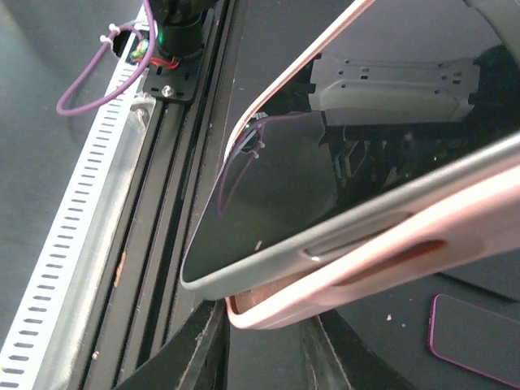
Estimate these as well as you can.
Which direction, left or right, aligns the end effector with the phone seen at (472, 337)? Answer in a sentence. In this image, the phone seen at (472, 337) sits on the gripper's right.
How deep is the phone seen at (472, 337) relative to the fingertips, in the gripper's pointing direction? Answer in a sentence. Along the gripper's pointing direction, the phone seen at (472, 337) lies ahead of the fingertips by 7.3 inches.
